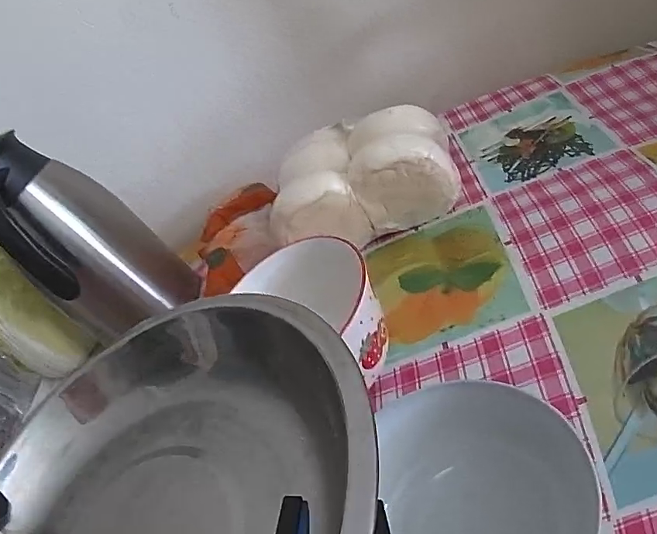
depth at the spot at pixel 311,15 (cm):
46.1
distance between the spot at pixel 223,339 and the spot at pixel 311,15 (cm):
40.8
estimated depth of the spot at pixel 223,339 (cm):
18.8
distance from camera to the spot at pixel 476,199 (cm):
35.9
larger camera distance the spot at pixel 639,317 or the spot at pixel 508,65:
spot at pixel 508,65
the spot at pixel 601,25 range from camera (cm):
43.8
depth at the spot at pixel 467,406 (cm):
18.4
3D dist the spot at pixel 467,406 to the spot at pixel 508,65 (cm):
44.2
